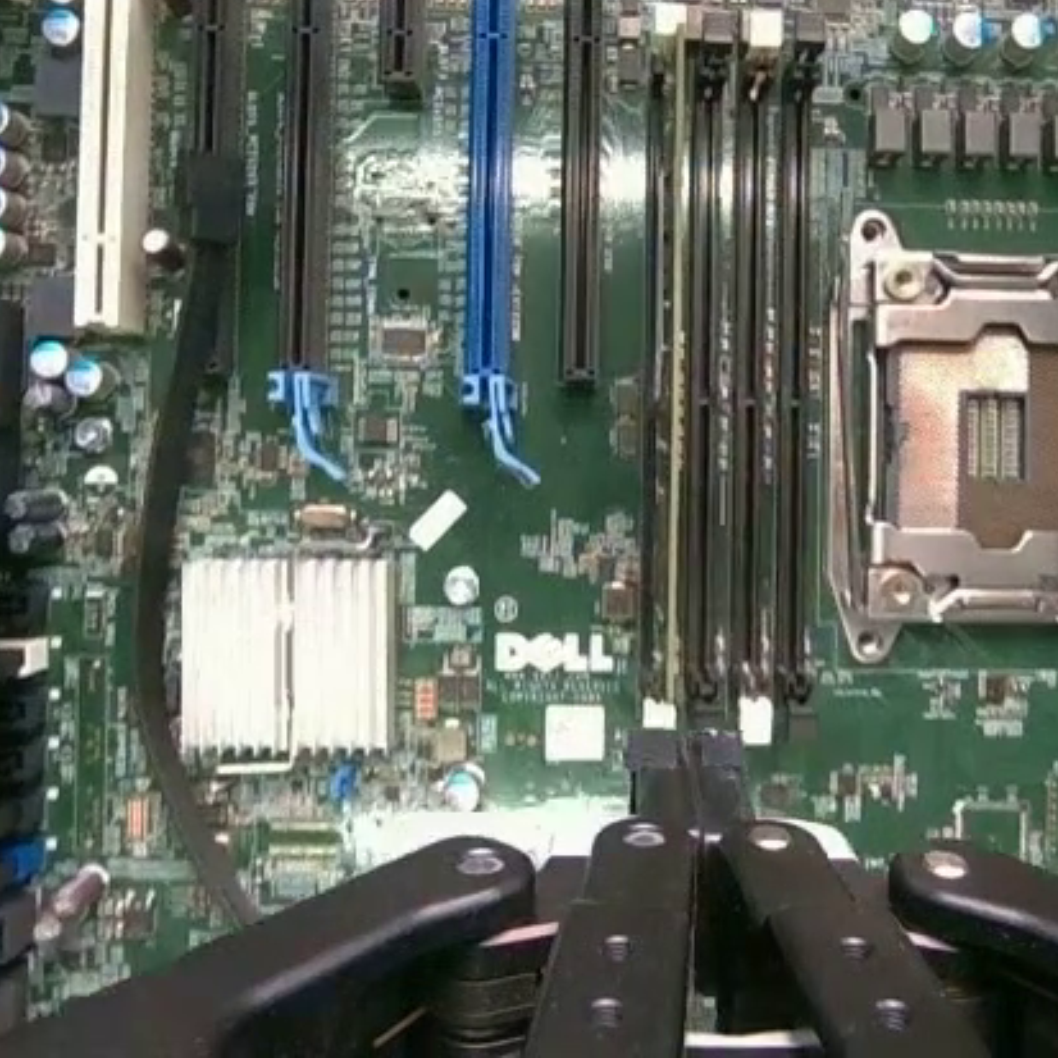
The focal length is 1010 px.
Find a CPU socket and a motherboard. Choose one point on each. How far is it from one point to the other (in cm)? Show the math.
CPU socket: at (990, 377), depth ≈ 23.0 cm
Motherboard: at (790, 308), depth ≈ 22.9 cm
Gap in the image plane ≈ 4.9 cm
Depth gap = 23.0 − 22.9 = 0.1 cm
Straight-line distance = √(gap in the image plane² + depth gap²) = √(4.9² + 0.1²) = 4.9 cm
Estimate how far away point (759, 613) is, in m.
0.227
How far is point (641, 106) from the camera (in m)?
0.231
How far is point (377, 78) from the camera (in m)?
0.220
